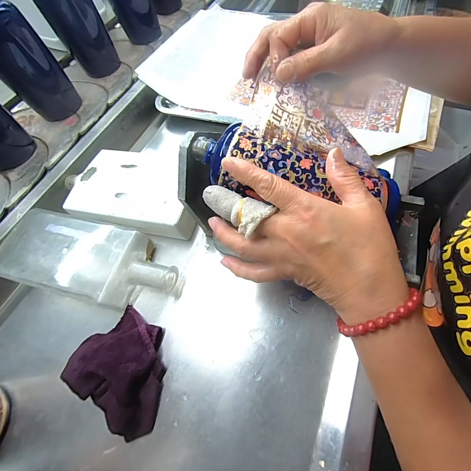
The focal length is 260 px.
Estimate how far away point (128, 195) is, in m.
0.340
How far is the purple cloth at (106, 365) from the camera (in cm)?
26.0
